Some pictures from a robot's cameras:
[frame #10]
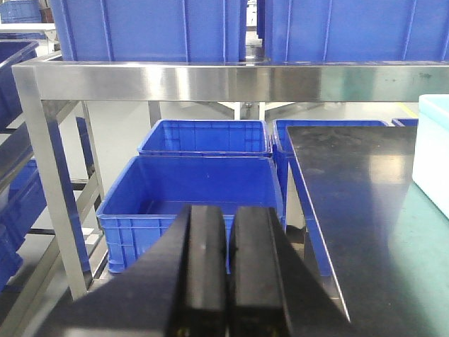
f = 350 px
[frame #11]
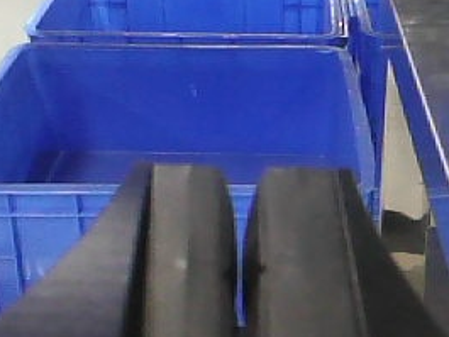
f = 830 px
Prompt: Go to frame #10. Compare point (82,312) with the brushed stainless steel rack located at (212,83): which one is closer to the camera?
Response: point (82,312)

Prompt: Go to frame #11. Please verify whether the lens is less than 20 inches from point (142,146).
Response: no

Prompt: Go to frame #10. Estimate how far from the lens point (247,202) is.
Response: 45.1 inches

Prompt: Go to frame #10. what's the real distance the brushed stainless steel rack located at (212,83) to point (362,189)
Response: 11.3 inches

